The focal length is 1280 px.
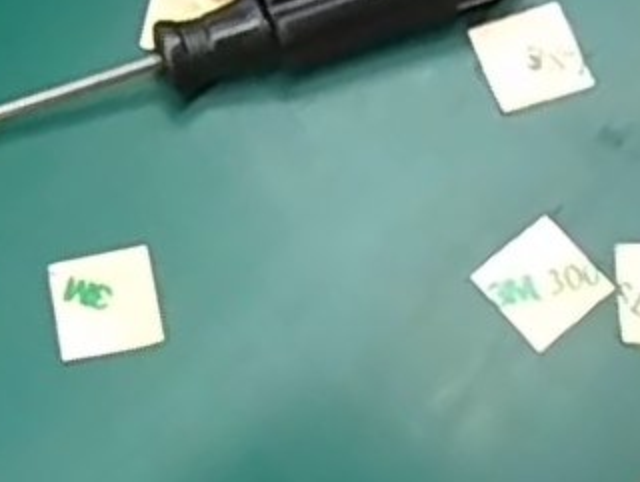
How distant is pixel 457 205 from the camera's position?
19.4cm

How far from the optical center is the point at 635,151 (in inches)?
7.81

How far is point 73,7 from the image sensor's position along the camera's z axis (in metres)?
0.200

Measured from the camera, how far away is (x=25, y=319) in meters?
0.187

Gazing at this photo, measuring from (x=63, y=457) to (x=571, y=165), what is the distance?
0.088 metres

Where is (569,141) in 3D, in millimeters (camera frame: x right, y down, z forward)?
(38, -15, 198)

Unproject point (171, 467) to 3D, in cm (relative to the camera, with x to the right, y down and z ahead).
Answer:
(-2.1, 3.3, 18.2)

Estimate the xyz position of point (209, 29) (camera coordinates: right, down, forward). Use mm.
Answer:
(-17, -32, 191)

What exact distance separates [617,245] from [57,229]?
8.4 centimetres

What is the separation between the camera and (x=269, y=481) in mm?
182

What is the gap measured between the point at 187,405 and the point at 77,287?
2.5 centimetres

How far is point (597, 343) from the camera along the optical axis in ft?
0.621

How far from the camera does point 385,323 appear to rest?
0.190m

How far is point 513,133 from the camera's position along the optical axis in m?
0.198

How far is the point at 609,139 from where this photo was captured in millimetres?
199

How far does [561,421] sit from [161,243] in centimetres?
6.4

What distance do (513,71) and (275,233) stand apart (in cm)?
4.5
